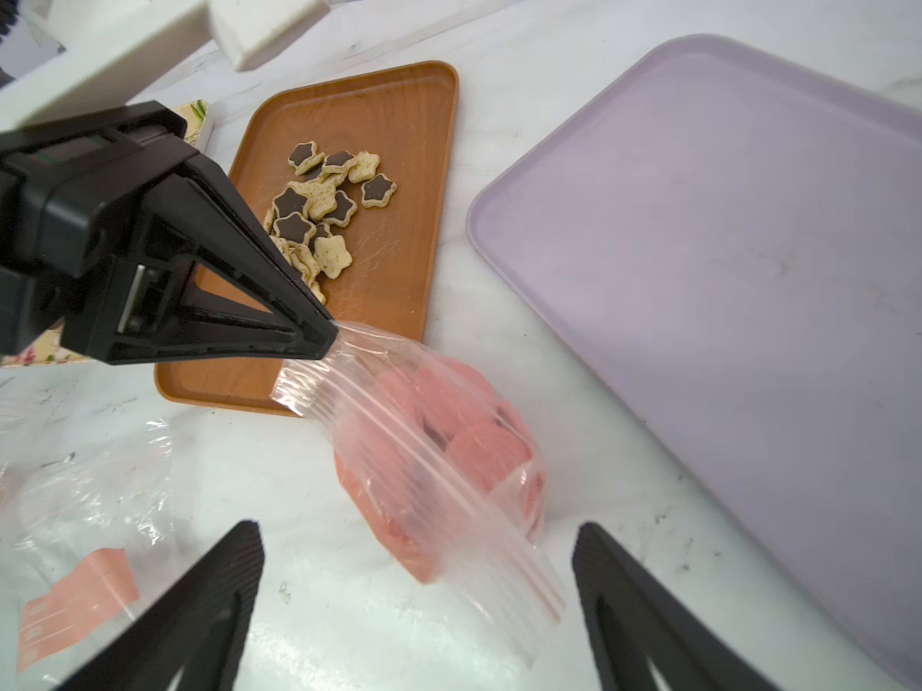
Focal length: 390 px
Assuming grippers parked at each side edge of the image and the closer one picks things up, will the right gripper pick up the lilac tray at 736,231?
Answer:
yes
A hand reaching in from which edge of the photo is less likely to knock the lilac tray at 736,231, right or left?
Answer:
left
